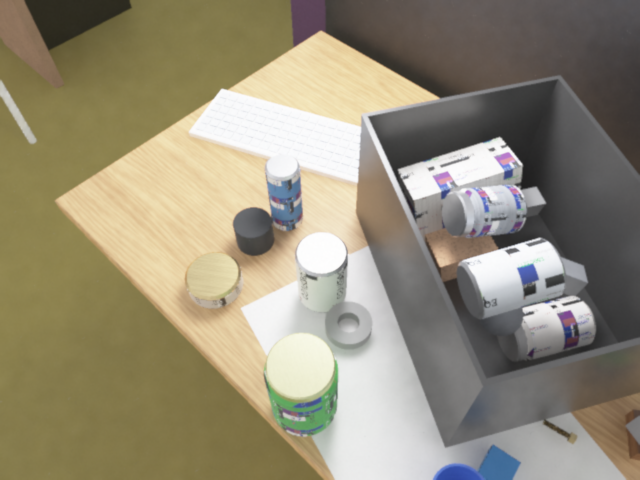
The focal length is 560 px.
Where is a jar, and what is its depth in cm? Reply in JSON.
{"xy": [302, 383], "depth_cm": 63.4}
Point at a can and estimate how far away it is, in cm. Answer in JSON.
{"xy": [321, 271], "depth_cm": 75.2}
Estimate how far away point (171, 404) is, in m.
1.623
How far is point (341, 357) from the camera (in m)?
0.798
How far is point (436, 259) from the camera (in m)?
0.805
